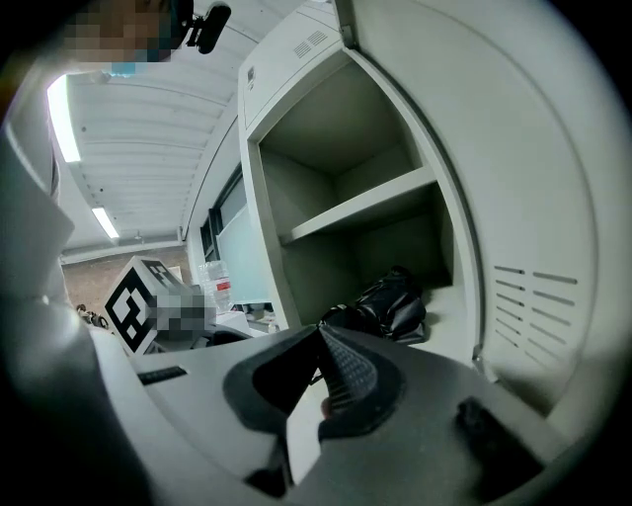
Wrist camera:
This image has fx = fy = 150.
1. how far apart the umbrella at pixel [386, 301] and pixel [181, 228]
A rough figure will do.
465 cm
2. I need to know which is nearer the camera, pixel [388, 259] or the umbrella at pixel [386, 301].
the umbrella at pixel [386, 301]
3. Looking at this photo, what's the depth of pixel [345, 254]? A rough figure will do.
49 cm
